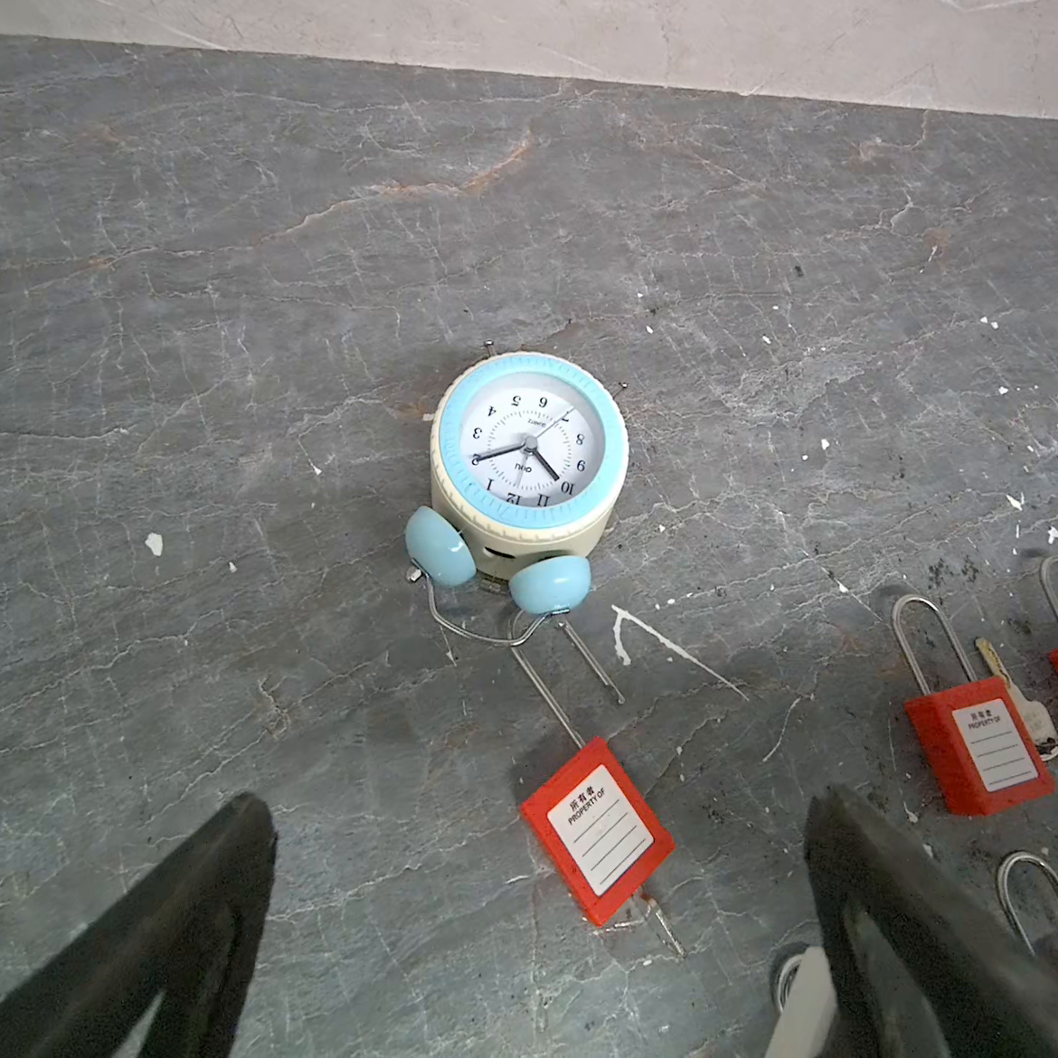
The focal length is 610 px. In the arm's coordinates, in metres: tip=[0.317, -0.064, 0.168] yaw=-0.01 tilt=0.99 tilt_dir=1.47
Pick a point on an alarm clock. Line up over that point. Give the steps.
Alarm clock: pixel (527, 453)
Going straight down, the gripper lands at: (480, 850)
Offset right in the picture: about 0.011 m
Offset up in the picture: about 0.130 m
Picture right, in the arm's axes = (cos(yaw), sin(yaw)) = (cos(-0.01), sin(-0.01)) = (1.000, -0.010)
Picture up, in the arm's axes = (-sin(yaw), cos(yaw)) = (0.010, 1.000)
Move = offset right * picture right + offset up * picture up = 0.011 * (1.000, -0.010) + 0.130 * (0.010, 1.000) = (0.012, 0.130) m
New position = tip + move = (0.317, -0.064) + (0.012, 0.130) = (0.329, 0.066) m
Distance to move = sqrt(0.012^2 + 0.130^2) = 0.131 m
Lined up already (within 0.02 m)? 0.131 >= 0.02, so no
